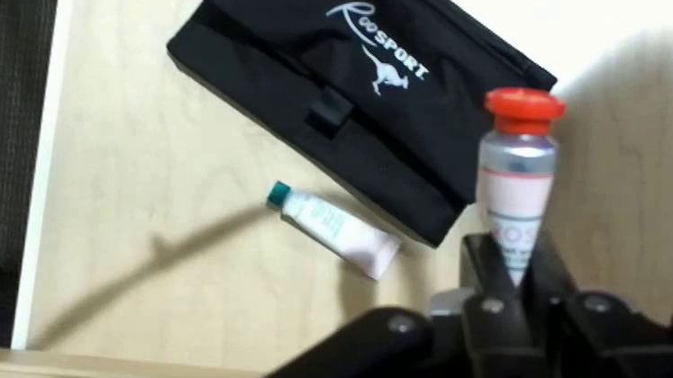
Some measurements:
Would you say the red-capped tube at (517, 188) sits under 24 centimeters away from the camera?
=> yes
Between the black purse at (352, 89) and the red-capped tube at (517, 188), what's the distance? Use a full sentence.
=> A string stretched from the black purse at (352, 89) to the red-capped tube at (517, 188) would measure 18.1 centimeters.
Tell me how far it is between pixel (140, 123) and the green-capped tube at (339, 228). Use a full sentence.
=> The distance from pixel (140, 123) to the green-capped tube at (339, 228) is 11.5 centimeters.
